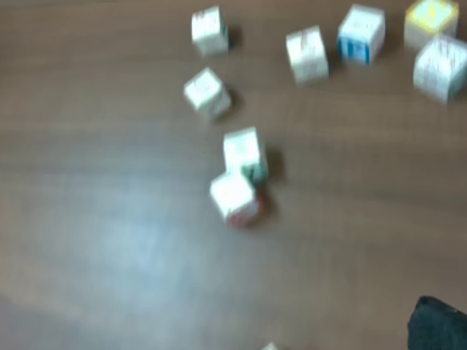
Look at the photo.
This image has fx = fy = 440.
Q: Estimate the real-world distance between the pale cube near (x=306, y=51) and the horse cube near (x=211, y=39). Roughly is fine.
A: 10 centimetres
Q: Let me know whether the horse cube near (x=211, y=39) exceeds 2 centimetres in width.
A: yes
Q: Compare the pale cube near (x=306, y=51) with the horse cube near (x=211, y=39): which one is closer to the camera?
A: the pale cube
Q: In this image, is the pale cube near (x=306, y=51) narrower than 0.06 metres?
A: yes
